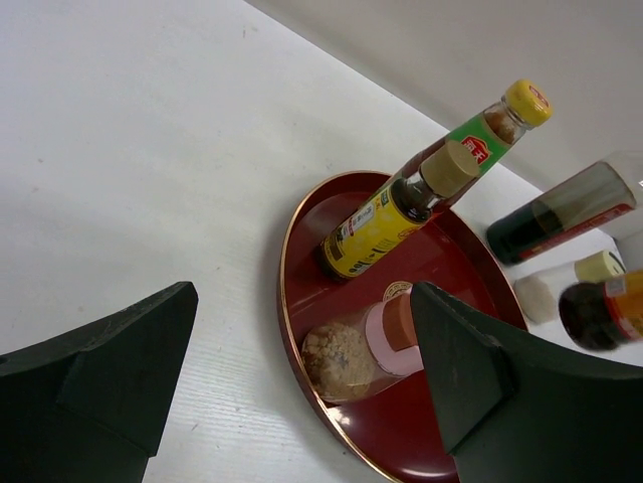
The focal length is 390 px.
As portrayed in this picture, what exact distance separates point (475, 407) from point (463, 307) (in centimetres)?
3.0

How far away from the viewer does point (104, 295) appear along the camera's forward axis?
9.72 inches

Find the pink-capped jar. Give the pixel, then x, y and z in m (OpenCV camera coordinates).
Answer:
(352,347), at (0.024, 0.065, 0.253)

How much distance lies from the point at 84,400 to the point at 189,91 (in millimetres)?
346

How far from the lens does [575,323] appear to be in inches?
14.01

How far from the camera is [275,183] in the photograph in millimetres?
368

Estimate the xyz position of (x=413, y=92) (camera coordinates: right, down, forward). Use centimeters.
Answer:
(15.4, -24.0, 60.3)

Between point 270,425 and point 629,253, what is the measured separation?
2.910ft

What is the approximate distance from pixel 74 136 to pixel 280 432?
10.19 inches

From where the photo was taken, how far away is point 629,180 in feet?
1.31

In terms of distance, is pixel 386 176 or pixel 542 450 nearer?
pixel 542 450

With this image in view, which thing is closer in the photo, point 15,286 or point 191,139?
point 15,286

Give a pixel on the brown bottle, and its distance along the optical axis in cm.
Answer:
(489, 129), 27.1 cm

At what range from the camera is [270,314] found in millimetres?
302

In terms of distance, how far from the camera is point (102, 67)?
328 millimetres

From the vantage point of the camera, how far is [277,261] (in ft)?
1.08

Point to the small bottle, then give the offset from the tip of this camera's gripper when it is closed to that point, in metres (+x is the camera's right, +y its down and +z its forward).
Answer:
[372, 226], offset (0.047, -0.031, 0.139)

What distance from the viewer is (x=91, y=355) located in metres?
0.08

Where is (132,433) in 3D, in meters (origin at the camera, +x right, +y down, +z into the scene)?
(-0.046, 0.047, 0.099)

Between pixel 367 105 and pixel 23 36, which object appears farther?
pixel 367 105
